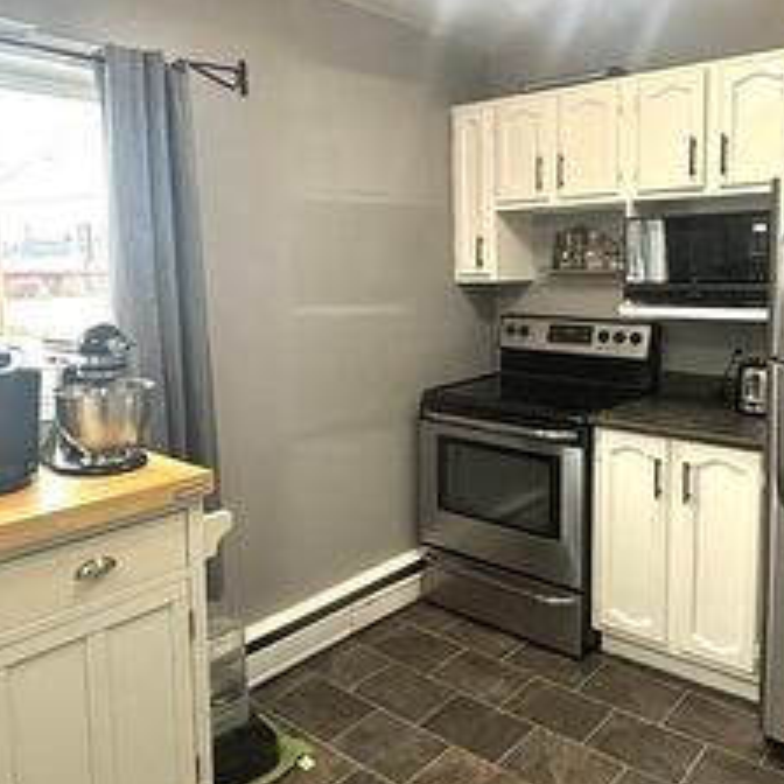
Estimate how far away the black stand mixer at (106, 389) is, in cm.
181.7
